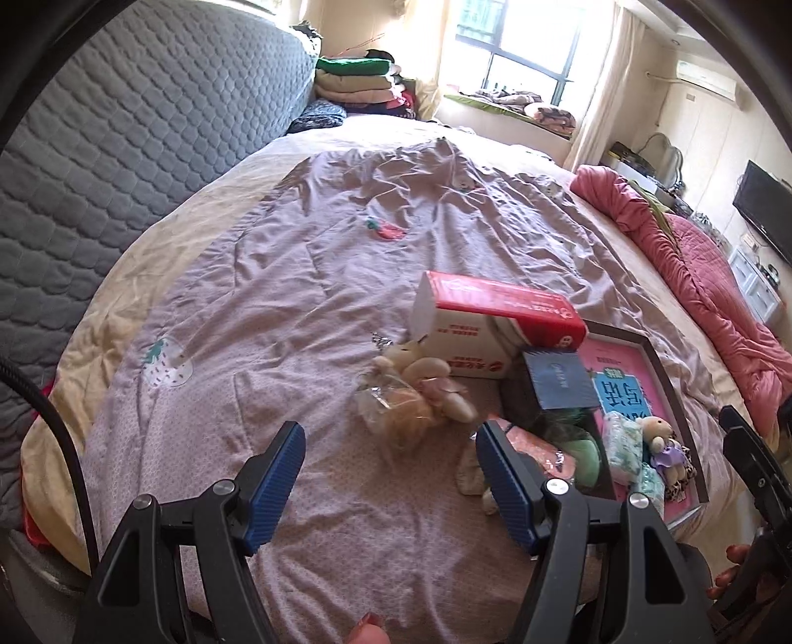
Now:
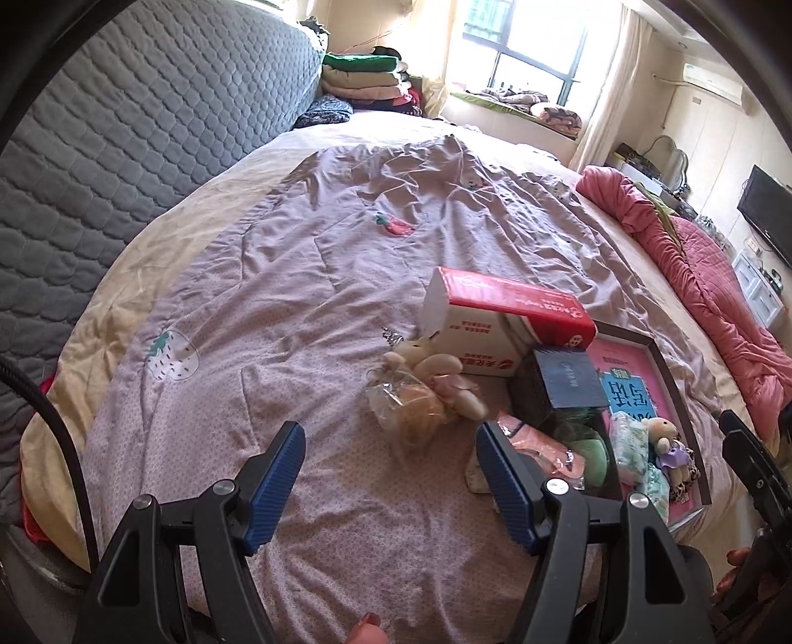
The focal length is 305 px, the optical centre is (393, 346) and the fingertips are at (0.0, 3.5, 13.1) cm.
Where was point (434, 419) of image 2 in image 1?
[423, 422]
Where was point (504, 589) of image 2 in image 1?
[495, 590]
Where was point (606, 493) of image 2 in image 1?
[603, 493]
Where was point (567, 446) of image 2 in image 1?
[557, 447]
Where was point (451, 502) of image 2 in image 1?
[441, 504]
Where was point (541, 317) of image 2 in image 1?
[530, 319]
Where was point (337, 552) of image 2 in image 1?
[328, 553]
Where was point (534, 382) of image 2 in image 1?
[523, 383]
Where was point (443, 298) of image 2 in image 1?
[430, 302]
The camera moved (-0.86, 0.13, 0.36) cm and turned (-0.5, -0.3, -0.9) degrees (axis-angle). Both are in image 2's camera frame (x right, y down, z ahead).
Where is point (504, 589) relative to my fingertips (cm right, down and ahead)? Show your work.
Same point in image 1: (495, 590)
Lens distortion: too large to triangulate
Depth ≈ 17.4 cm
Right of the camera ≈ 8.9 cm
Down from the camera ≈ 19.6 cm
From the fingertips = (right, down, depth) - fingertips = (8.9, 19.6, 17.4) - (0.0, 3.5, 13.1) = (8.9, 16.1, 4.3) cm
Between the fingers? no
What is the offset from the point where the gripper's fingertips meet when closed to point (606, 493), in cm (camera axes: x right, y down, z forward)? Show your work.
Same point in image 1: (603, 493)
Lens distortion: too large to triangulate
Depth ≈ 22.2 cm
Right of the camera ≈ 21.4 cm
Down from the camera ≈ 14.7 cm
From the fingertips = (right, down, depth) - fingertips = (21.4, 14.7, 22.2) - (0.0, 3.5, 13.1) = (21.4, 11.2, 9.1) cm
Between the fingers? no
